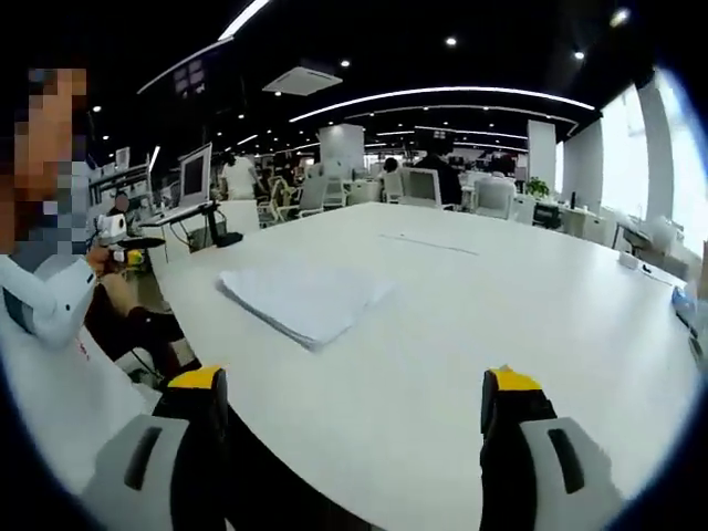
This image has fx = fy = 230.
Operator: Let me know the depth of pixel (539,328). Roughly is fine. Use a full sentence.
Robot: Seen from the camera, pixel (539,328) lies at a depth of 25 cm.
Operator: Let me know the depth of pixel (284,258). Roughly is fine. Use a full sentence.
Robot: Seen from the camera, pixel (284,258) lies at a depth of 55 cm.
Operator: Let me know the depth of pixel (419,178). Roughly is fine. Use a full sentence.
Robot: Seen from the camera, pixel (419,178) lies at a depth of 201 cm.
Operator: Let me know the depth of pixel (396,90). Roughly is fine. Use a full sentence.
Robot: Seen from the camera, pixel (396,90) lies at a depth of 344 cm.
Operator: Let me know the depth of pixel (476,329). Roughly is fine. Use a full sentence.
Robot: Seen from the camera, pixel (476,329) lies at a depth of 28 cm.
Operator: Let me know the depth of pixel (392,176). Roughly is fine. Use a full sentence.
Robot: Seen from the camera, pixel (392,176) lies at a depth of 360 cm.
